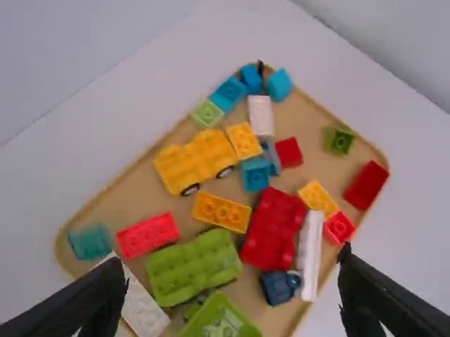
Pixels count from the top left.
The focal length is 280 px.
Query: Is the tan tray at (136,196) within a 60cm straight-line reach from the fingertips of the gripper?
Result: yes
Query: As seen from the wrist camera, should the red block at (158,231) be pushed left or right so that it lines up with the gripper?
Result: right
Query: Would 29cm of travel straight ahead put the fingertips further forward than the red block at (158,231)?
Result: yes
